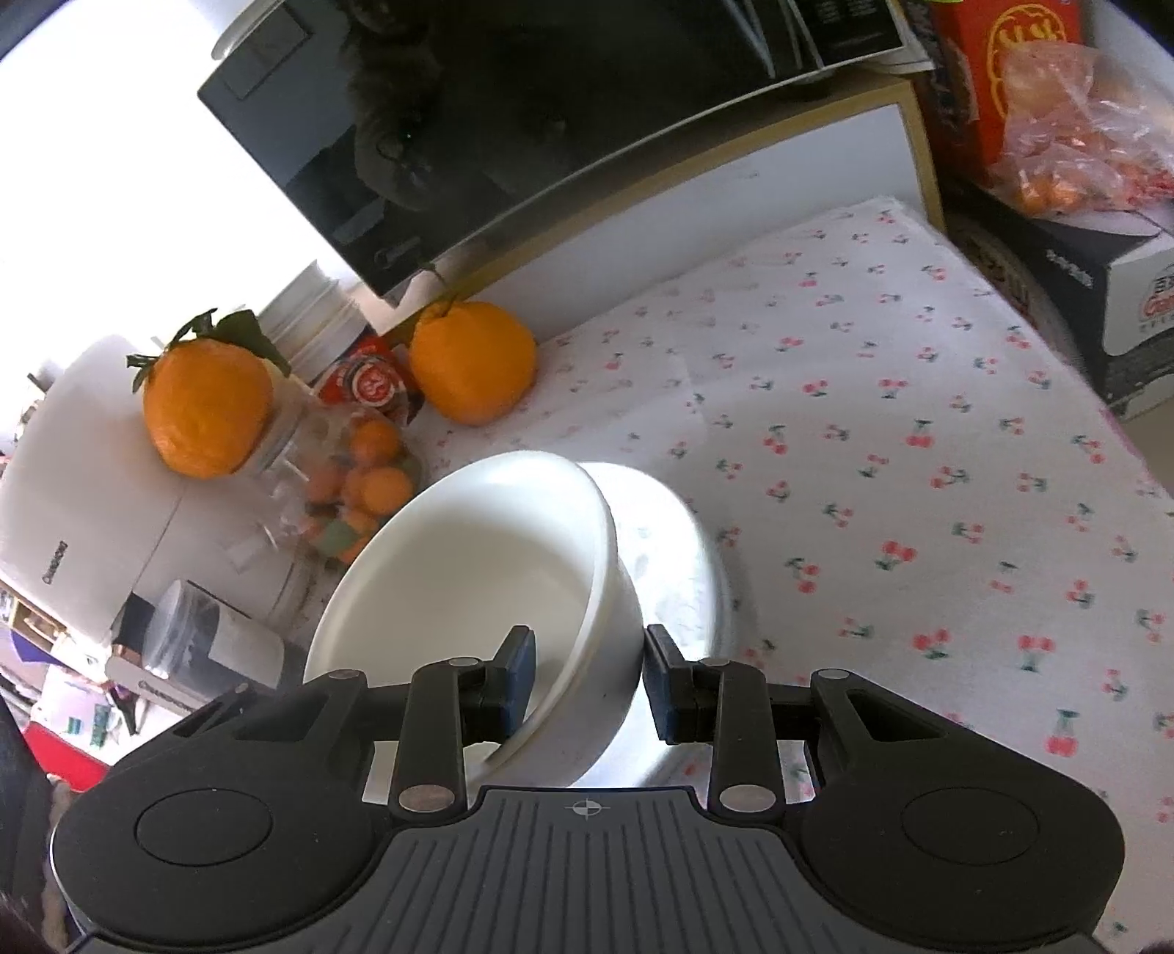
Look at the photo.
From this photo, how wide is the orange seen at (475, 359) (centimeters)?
about 9.3 cm

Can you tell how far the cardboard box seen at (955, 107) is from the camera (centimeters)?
about 36.1 cm

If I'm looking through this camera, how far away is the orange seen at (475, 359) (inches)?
about 14.4 in

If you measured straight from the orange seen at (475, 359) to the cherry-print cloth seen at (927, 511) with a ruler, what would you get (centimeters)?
about 29.6 cm

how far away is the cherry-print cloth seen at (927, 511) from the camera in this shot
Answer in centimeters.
about 20.3 cm

